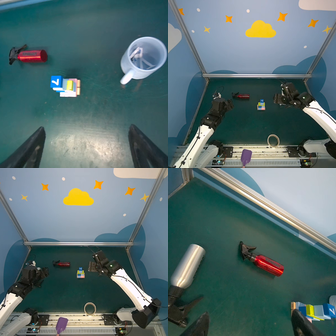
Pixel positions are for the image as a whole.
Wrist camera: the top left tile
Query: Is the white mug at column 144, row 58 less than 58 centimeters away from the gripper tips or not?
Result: Yes
